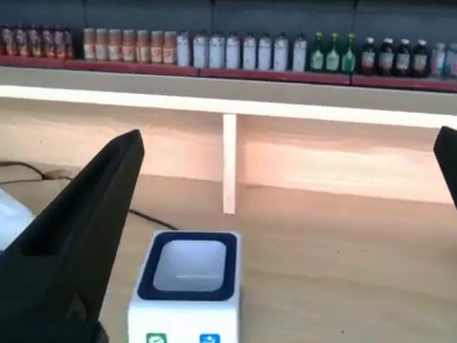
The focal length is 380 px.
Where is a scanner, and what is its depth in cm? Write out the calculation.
Pixel: (187, 295)
Opposite edges: (135, 288), (238, 288)
Size in the image = 238 - 135 = 103 px
Actual size: about 7.6 cm
Depth = focal length * actual size / size in the image = 380 * 7.6 / 103 = 28.0 cm
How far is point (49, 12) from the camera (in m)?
2.231
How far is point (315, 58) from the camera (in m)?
1.957
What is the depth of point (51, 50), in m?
2.118
